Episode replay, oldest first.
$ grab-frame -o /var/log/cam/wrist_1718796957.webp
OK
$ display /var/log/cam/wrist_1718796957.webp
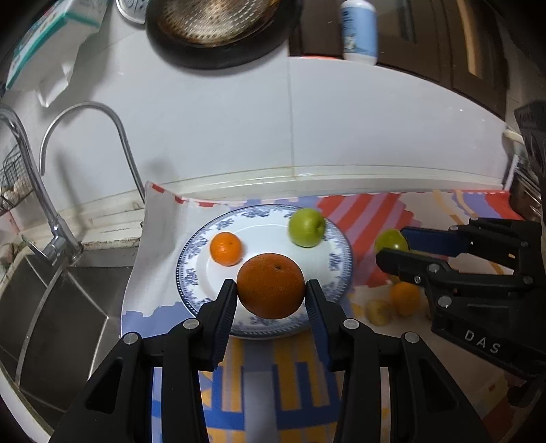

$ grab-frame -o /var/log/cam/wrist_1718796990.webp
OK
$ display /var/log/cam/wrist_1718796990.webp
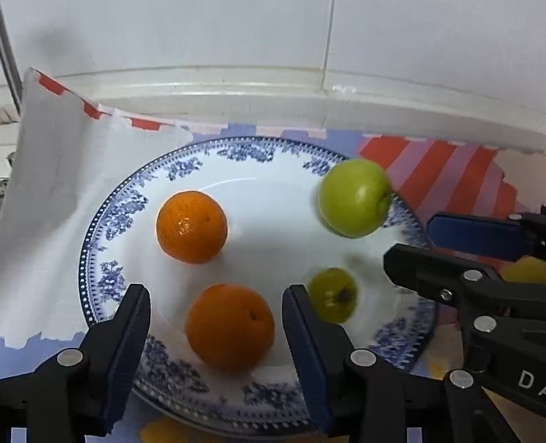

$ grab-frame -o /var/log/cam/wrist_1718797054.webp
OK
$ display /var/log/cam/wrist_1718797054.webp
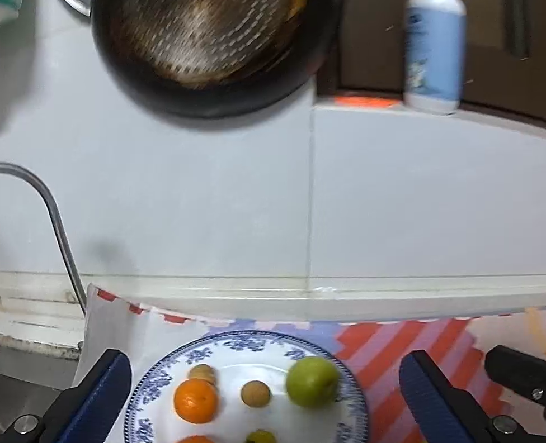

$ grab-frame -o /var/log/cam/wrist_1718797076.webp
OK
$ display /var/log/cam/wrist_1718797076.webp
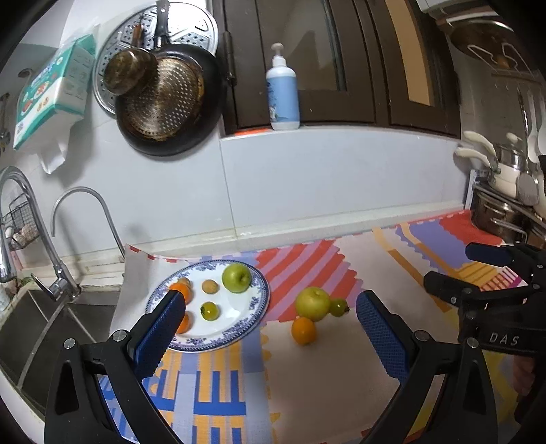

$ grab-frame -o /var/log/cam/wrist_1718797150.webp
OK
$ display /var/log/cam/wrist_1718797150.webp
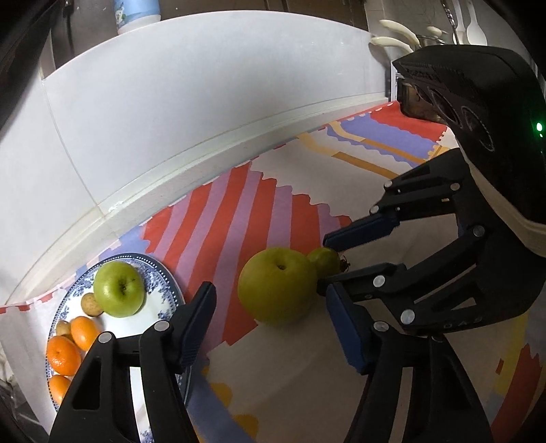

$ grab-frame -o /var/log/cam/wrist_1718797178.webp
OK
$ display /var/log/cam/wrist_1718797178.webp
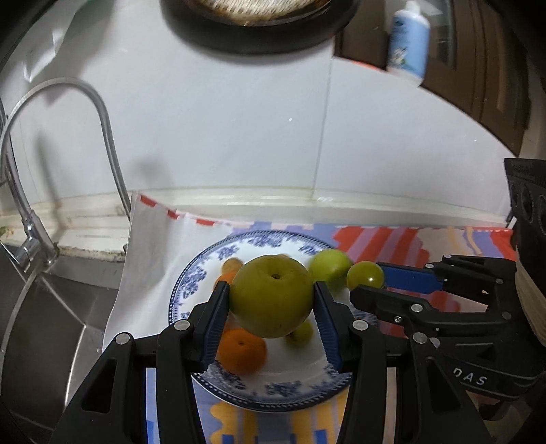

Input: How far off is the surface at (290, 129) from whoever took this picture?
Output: 23.7cm
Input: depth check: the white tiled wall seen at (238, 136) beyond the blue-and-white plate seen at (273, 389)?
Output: yep
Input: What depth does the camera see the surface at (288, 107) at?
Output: 21.9cm
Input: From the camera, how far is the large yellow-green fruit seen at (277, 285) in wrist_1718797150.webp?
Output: 11.0cm
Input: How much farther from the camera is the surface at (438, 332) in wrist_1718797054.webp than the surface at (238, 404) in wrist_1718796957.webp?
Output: 23.3cm
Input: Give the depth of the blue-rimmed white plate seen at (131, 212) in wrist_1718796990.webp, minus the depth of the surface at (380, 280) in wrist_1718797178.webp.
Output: 8.5cm
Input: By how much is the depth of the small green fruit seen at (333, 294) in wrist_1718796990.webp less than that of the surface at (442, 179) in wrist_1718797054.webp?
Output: 16.7cm
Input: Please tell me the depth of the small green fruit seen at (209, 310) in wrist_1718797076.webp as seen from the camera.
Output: 28.6cm
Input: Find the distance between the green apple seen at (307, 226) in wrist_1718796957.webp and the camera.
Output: 24.9cm
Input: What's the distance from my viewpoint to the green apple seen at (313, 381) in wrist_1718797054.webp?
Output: 26.7cm
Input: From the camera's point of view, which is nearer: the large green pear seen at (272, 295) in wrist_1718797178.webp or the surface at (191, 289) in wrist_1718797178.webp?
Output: the large green pear seen at (272, 295) in wrist_1718797178.webp
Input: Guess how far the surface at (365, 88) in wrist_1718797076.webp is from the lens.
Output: 38.5cm
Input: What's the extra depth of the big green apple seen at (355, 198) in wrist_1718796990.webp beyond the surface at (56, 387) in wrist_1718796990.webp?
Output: 14.2cm
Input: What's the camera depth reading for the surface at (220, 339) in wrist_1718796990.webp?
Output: 13.4cm
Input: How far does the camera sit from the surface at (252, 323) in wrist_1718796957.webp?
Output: 18.6cm
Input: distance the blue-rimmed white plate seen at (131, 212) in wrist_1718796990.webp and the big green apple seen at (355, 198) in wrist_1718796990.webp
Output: 14.3cm
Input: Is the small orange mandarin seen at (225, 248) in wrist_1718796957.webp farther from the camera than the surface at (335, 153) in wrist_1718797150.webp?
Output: nope
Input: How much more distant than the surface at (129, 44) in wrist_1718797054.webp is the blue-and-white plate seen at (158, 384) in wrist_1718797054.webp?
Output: 5.1cm
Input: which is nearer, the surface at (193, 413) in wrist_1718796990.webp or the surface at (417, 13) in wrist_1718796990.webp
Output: the surface at (193, 413) in wrist_1718796990.webp
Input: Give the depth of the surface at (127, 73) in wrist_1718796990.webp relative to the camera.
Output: 25.8cm
